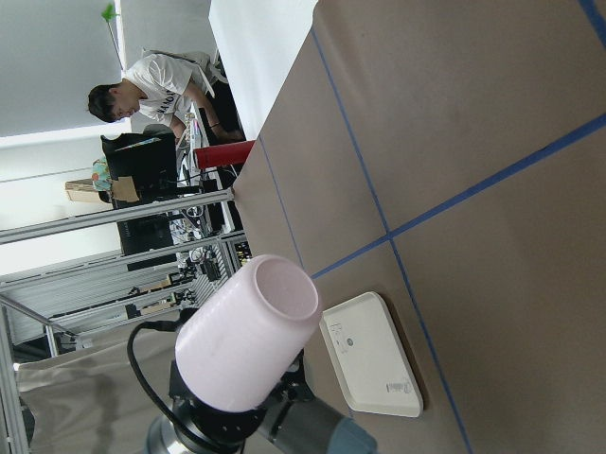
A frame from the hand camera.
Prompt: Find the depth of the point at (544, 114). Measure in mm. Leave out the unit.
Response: 421

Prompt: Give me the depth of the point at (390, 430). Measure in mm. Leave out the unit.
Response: 845

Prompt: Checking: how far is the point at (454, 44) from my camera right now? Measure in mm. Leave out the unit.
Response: 500

